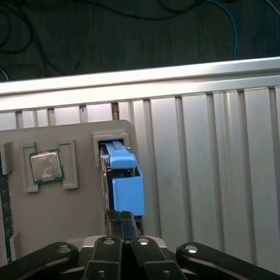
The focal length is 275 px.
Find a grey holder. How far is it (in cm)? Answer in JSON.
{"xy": [84, 144], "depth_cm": 33.6}
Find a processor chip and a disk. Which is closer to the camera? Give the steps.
Processor chip: pixel (46, 168), depth: about 32.2 cm
Disk: pixel (122, 169), depth: about 18.4 cm
Depths: 18.4 < 32.2
Answer: disk
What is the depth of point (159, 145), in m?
0.344
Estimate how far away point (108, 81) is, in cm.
34.0
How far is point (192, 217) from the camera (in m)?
0.346
